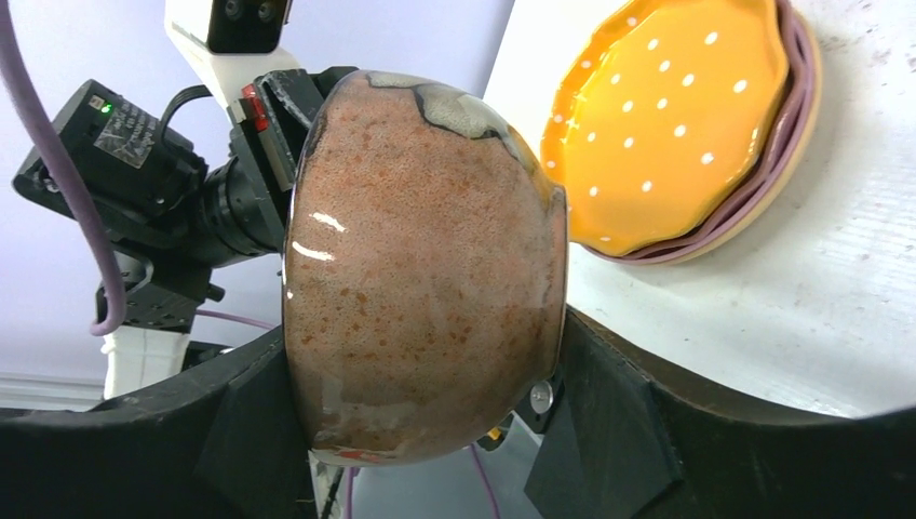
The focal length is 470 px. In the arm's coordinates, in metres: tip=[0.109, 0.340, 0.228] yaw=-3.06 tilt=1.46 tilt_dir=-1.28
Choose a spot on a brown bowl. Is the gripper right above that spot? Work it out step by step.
Brown bowl: at (425, 258)
Spot straight below the gripper: (819, 382)
Offset right in the image ~ 0.040 m, ignoring height (the point only appears left of the landing spot because of the viewpoint)
Offset up in the image ~ -0.004 m
Image right, in the arm's axes = (cos(yaw), sin(yaw)) = (cos(-3.06), sin(-3.06)) = (-0.997, -0.082)
Image up, in the arm's axes = (-sin(yaw), cos(yaw)) = (0.082, -0.997)
Move = offset right * image right + offset up * image up = 0.040 * (-0.997, -0.082) + (-0.004) * (0.082, -0.997) = (-0.040, 0.001) m
Target = tip + move = (0.109, 0.340) + (-0.040, 0.001) = (0.069, 0.341) m
Length of the move = sqrt((-0.040)**2 + 0.001**2) = 0.040 m
Lined up (within 0.02 m)? 0.040 >= 0.02, so no
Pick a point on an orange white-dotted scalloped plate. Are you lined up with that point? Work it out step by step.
Orange white-dotted scalloped plate: at (669, 92)
Spot straight below the gripper: (819, 382)
Offset right in the image ~ -0.009 m
Offset up in the image ~ 0.192 m
Image right, in the arm's axes = (cos(yaw), sin(yaw)) = (cos(-3.06), sin(-3.06)) = (-0.997, -0.082)
Image up, in the arm's axes = (-sin(yaw), cos(yaw)) = (0.082, -0.997)
Move = offset right * image right + offset up * image up = -0.009 * (-0.997, -0.082) + 0.192 * (0.082, -0.997) = (0.025, -0.191) m
Target = tip + move = (0.109, 0.340) + (0.025, -0.191) = (0.134, 0.149) m
Length of the move = sqrt(0.025**2 + (-0.191)**2) = 0.193 m
Lined up (within 0.02 m)? 0.193 >= 0.02, so no
